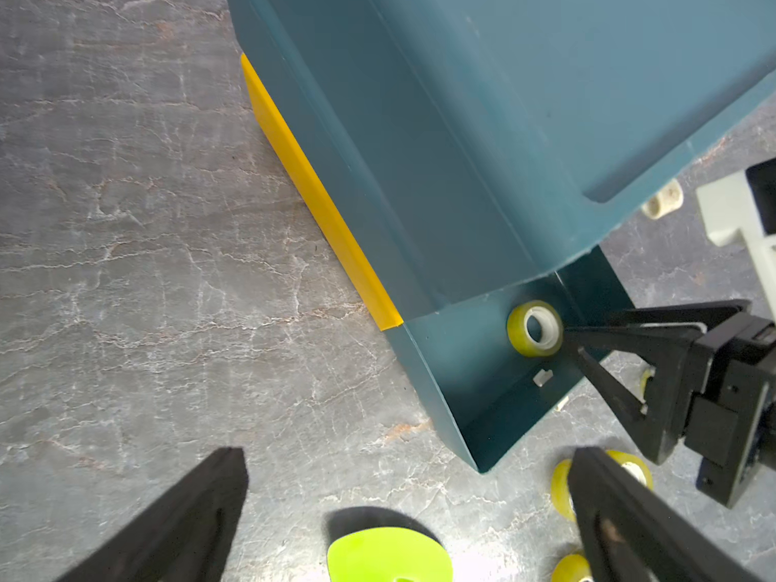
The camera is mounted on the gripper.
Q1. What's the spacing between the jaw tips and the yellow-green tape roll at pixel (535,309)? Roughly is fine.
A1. The straight-line distance between the gripper tips and the yellow-green tape roll at pixel (535,309) is 0.25 m.

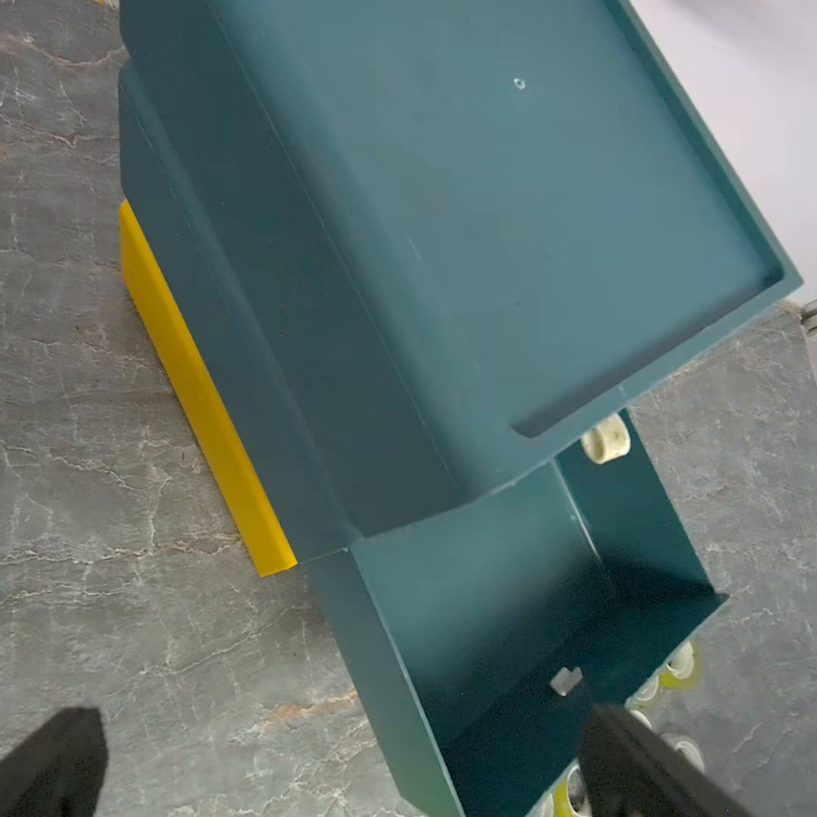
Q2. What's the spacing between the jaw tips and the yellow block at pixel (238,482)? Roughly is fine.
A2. The straight-line distance between the gripper tips and the yellow block at pixel (238,482) is 0.18 m.

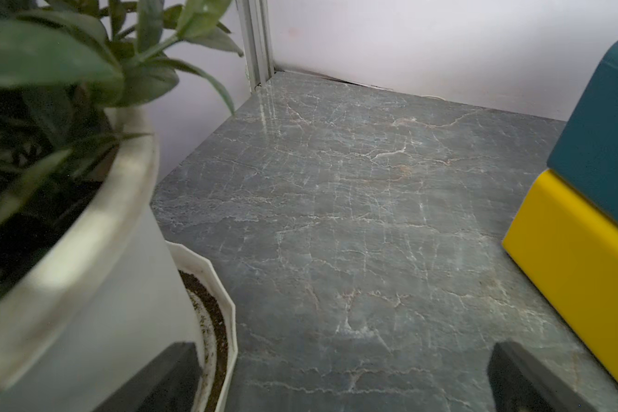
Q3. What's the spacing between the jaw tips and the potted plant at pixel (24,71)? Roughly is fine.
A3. The straight-line distance between the gripper tips and the potted plant at pixel (24,71) is 0.09 m.

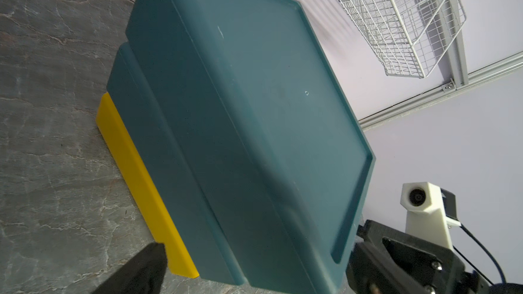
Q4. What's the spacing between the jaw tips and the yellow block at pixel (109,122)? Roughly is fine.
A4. The straight-line distance between the gripper tips and the yellow block at pixel (109,122) is 0.21 m.

